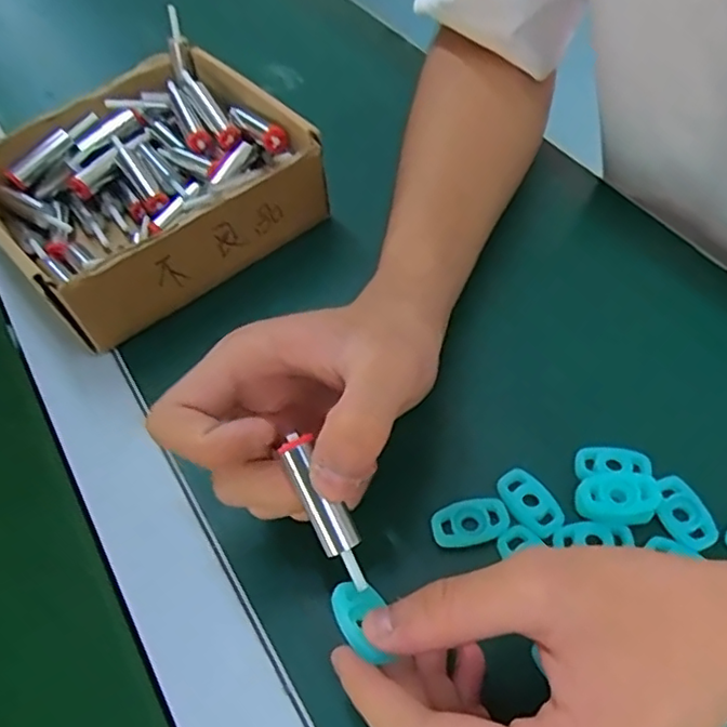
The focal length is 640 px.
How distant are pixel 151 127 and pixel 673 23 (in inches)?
11.95

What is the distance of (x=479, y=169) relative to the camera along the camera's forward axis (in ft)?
1.135

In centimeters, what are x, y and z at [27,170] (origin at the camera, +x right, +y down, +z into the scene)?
(-19.5, -11.1, 39.5)

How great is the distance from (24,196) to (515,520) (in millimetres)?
328

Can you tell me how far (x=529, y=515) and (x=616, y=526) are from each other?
35 mm

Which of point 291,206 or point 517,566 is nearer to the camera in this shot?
point 517,566

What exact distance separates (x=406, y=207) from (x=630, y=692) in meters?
0.236

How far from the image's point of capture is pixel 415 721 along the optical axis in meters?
0.174

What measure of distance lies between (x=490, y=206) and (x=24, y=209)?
267 millimetres

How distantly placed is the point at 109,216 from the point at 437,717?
0.353 m

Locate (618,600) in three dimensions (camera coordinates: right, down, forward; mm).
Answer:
(72, 68, 175)

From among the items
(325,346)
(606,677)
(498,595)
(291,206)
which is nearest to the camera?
(606,677)

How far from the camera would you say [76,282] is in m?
0.309

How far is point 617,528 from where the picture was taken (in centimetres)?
25.9

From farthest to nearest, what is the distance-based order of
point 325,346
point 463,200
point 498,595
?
point 463,200 → point 325,346 → point 498,595

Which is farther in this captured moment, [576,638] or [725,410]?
[725,410]

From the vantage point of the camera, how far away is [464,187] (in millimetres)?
337

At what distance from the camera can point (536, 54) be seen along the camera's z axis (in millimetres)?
360

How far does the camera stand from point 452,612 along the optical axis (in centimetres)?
19.2

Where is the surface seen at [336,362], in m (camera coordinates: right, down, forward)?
(-0.010, 0.000, 0.243)

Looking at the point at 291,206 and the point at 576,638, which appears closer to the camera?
the point at 576,638

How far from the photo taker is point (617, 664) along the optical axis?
16.4cm

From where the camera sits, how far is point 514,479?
10.91 inches
